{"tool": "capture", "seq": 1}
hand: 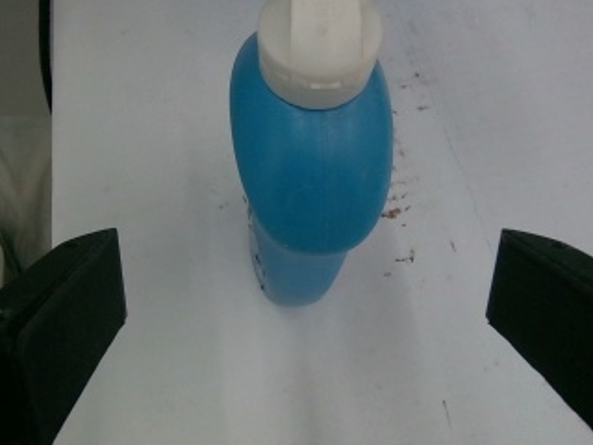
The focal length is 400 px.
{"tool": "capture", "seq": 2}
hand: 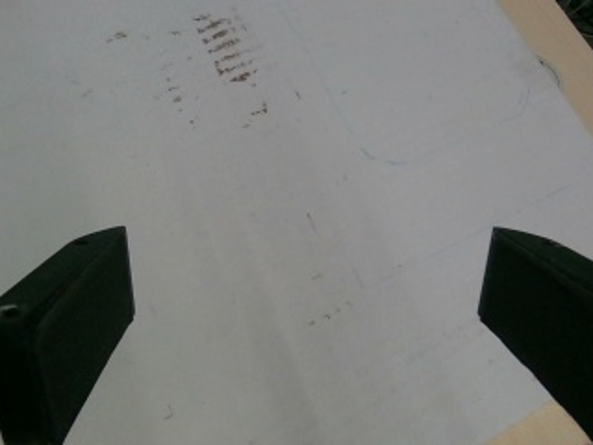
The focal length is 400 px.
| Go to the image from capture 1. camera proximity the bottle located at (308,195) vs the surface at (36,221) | The bottle located at (308,195). |
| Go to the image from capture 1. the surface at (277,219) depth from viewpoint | 13 centimetres. |
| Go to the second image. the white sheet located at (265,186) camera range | 30 centimetres. |
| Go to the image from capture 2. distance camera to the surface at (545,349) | 8 centimetres. |
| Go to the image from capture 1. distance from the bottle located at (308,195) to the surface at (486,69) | 29 centimetres. |
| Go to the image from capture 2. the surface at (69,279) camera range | 7 centimetres. |
